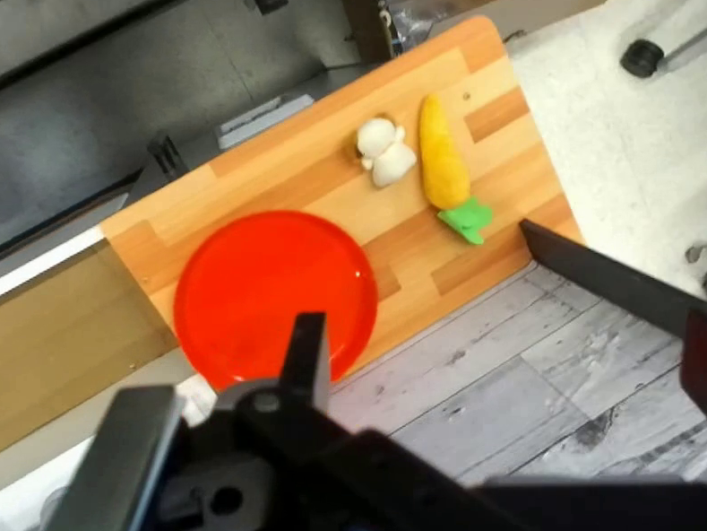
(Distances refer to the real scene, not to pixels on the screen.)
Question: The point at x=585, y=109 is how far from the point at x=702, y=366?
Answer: 123.1 centimeters

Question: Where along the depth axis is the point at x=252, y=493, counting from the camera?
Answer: 11.6 centimeters

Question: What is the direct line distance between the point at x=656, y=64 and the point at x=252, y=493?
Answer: 133.0 centimeters

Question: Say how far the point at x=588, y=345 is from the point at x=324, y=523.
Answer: 45.8 centimeters

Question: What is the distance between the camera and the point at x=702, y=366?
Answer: 14.7 centimeters

